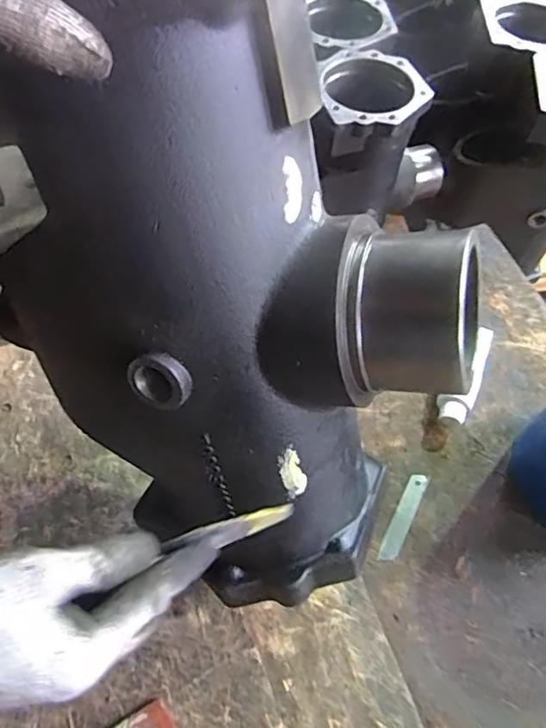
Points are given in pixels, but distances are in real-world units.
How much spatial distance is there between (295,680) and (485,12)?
1.10 meters

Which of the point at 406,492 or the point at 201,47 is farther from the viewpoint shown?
the point at 406,492

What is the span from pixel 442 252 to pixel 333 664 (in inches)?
15.07

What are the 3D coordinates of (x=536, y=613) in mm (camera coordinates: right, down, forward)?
(248, 234, 536)

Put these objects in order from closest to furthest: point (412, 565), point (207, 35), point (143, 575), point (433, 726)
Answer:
point (207, 35), point (143, 575), point (433, 726), point (412, 565)

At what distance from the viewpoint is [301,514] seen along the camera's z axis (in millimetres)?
416

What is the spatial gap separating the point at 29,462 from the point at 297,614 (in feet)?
1.02

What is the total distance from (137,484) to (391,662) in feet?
0.96

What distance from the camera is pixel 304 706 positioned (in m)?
0.49

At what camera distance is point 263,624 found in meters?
0.52

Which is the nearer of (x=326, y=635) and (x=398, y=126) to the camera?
(x=326, y=635)

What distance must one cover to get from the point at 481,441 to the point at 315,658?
284 millimetres

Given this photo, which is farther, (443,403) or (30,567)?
(443,403)

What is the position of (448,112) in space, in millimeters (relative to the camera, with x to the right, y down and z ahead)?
(318, -457, 1034)

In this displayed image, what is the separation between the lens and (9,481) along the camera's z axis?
578 millimetres

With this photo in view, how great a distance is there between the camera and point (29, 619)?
27.5 cm

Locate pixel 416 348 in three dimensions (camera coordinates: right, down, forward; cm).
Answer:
(8.1, -0.8, 32.1)

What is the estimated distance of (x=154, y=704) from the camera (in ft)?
1.58

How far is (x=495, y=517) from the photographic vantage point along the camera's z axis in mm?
583

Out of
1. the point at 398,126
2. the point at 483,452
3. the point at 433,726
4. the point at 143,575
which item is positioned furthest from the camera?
the point at 398,126

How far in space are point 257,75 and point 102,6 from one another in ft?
0.25

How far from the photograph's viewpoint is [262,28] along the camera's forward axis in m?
0.27

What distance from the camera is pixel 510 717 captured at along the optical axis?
491 mm
